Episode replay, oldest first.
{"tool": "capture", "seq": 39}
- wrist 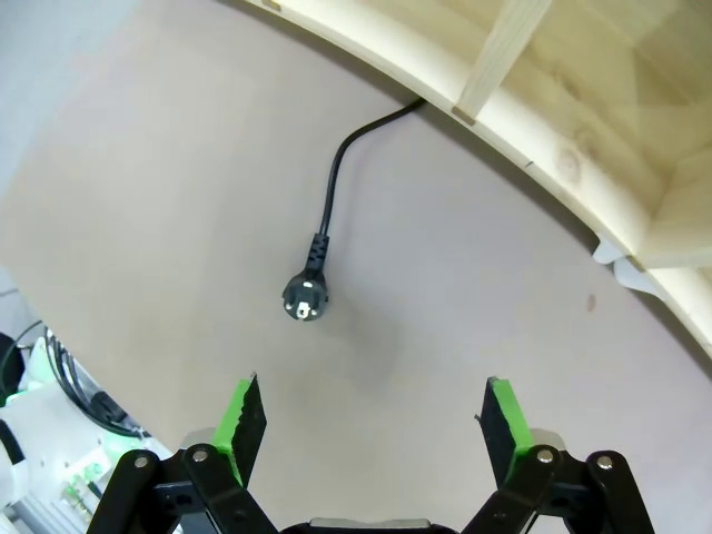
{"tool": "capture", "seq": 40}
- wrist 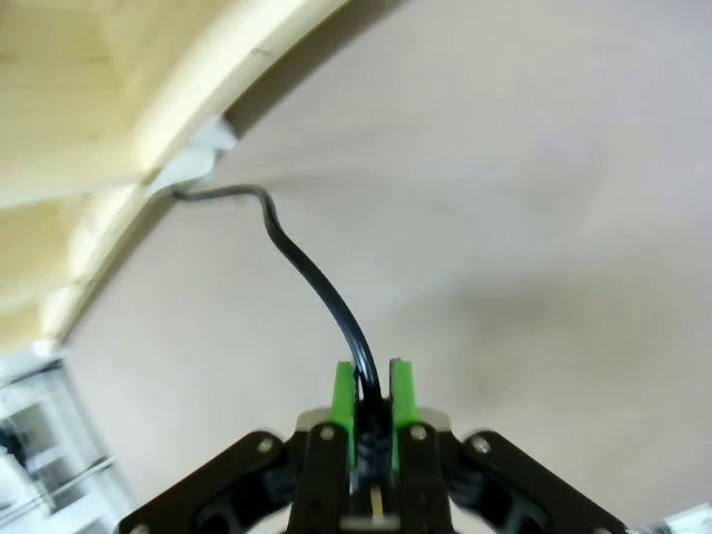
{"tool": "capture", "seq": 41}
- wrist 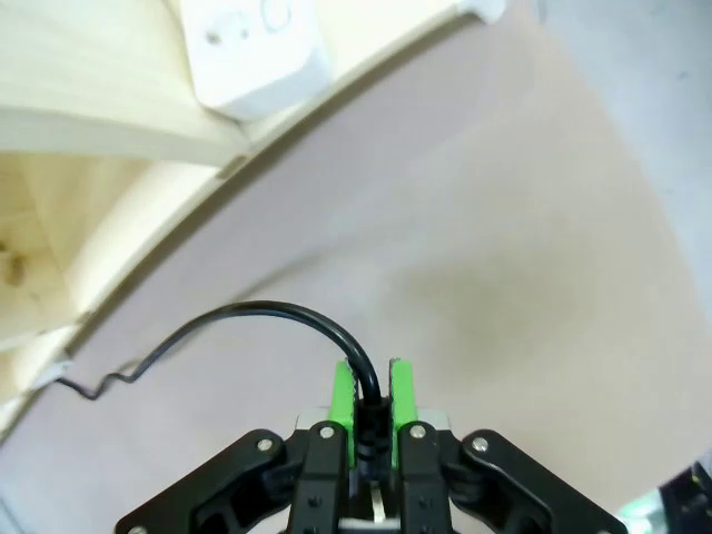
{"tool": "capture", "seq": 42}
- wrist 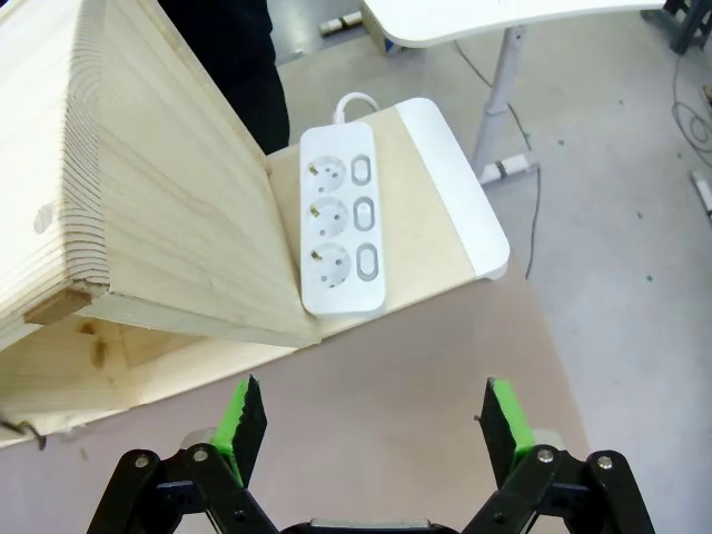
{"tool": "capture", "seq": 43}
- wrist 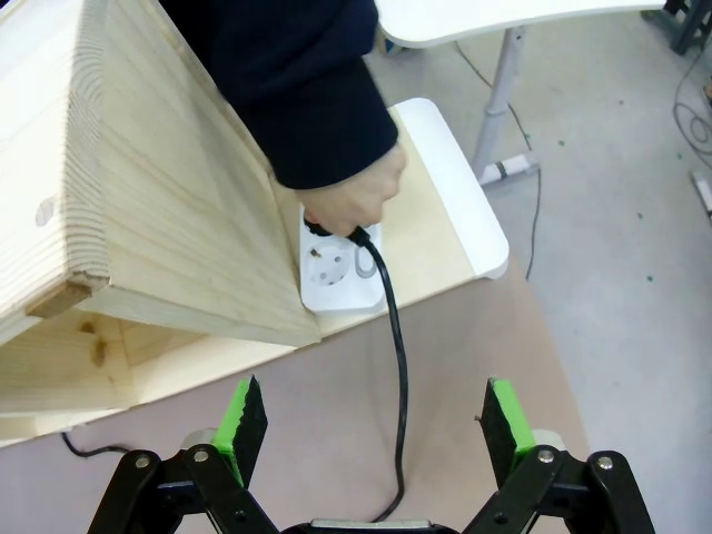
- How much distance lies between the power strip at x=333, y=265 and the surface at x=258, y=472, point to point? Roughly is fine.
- Around 9 in
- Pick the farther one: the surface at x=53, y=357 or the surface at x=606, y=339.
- The surface at x=606, y=339
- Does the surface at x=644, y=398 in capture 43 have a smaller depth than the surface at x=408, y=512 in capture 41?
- No
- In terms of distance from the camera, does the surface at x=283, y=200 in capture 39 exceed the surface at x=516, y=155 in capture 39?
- Yes
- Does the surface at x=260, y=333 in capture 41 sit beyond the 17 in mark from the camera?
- No
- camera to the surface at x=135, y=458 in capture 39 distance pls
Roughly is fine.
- Around 3 in
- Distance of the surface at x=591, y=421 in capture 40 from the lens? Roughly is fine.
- Around 8 in
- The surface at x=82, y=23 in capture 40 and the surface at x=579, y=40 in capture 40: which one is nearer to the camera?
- The surface at x=579, y=40 in capture 40
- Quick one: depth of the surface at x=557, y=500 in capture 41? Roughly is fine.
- Around 3 in
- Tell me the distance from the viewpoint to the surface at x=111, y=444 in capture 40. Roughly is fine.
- Around 23 in
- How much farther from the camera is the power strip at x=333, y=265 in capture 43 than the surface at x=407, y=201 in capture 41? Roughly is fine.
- 3 in
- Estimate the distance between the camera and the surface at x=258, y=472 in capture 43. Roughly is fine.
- Around 15 in
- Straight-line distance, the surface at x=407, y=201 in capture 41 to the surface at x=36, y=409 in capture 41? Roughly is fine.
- Around 23 in
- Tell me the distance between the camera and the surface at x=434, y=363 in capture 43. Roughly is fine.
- Around 15 in
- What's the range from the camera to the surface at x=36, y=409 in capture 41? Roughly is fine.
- Around 17 in
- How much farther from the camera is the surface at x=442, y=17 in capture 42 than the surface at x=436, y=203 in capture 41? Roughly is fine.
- 10 in
